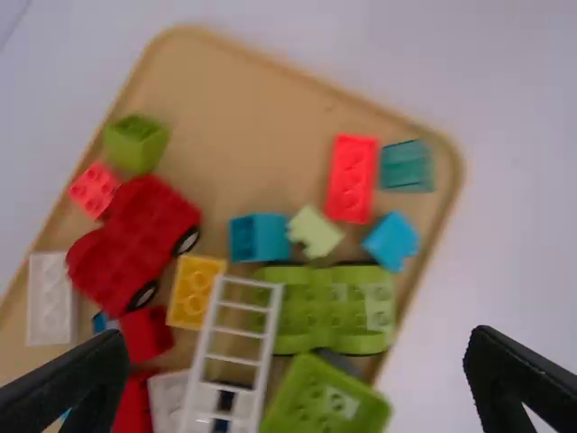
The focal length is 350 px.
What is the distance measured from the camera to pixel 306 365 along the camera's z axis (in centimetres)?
21.3

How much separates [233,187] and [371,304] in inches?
5.19

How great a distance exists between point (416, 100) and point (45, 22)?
31.7 centimetres

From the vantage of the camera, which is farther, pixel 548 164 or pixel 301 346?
pixel 548 164

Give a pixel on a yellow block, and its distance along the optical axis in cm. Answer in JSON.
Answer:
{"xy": [186, 307], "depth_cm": 23.5}

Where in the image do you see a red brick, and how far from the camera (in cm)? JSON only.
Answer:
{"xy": [352, 179], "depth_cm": 25.2}

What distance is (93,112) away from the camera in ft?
0.934

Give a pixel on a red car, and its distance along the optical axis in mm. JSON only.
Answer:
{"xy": [135, 244], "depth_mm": 241}

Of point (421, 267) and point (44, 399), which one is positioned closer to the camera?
point (44, 399)

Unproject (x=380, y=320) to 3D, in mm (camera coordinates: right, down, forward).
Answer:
(54, 65, 228)

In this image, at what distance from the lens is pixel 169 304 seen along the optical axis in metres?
0.258

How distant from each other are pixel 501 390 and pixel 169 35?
12.50 inches

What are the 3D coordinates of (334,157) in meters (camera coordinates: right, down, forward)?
(0.028, -0.046, 0.257)

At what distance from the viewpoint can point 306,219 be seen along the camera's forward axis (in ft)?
0.765

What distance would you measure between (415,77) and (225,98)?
0.151m

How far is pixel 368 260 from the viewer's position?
0.831 ft

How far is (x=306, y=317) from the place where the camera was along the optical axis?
0.757ft

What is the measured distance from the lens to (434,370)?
0.821 ft

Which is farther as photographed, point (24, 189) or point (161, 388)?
point (24, 189)

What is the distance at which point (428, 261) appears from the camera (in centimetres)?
25.7
